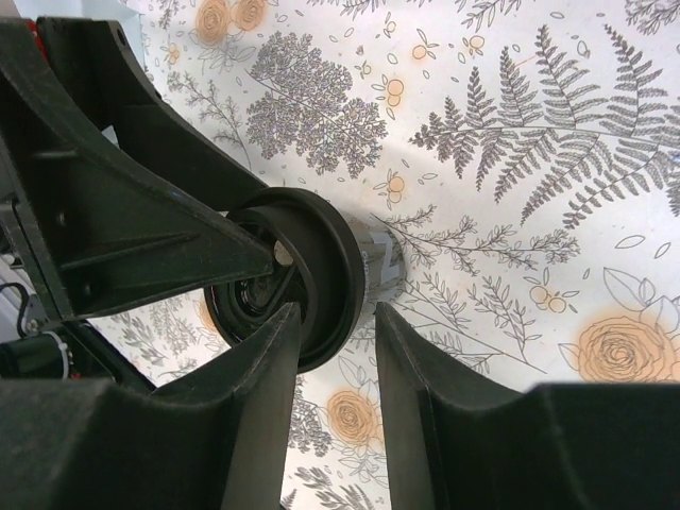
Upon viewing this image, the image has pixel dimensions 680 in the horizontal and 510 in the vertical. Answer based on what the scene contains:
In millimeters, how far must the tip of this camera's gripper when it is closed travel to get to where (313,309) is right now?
22

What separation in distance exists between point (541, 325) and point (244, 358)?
0.188 meters

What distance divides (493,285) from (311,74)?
18.7 centimetres

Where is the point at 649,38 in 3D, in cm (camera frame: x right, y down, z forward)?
(14.5, -10.3, 19.3)

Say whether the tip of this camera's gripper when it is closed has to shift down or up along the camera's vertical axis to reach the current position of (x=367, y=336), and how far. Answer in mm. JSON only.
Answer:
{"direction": "down", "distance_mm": 33}

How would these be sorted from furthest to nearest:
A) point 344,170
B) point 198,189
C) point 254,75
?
point 254,75 > point 344,170 > point 198,189

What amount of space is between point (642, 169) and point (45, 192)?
0.830 ft

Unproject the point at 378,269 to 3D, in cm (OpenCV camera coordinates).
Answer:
(2.4, 0.6, 25.9)

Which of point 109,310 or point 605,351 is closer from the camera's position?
point 109,310

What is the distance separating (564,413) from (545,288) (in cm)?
21.3

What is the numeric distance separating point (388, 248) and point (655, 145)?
0.477ft

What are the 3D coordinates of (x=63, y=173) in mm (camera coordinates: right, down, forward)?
(-96, -30, 143)

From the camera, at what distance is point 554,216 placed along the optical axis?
0.219 metres

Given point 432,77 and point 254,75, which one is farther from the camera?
point 254,75

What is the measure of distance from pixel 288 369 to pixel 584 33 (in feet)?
0.713

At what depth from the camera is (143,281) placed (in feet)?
0.556

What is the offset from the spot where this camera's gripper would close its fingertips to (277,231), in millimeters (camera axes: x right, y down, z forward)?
(-24, -31, 21)

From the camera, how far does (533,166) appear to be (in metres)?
0.222

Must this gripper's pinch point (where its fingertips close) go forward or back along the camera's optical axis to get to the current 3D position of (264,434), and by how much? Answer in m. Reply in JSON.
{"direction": "back", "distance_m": 0.066}

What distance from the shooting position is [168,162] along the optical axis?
0.225 meters

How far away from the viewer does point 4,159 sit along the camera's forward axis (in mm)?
126

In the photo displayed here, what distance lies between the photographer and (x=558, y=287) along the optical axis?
221mm

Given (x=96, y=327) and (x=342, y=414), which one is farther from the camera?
(x=96, y=327)

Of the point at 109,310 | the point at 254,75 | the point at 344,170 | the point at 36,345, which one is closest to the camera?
the point at 109,310

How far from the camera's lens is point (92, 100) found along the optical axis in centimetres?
19.7

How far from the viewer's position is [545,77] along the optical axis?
21.6cm

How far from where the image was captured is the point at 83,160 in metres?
0.141
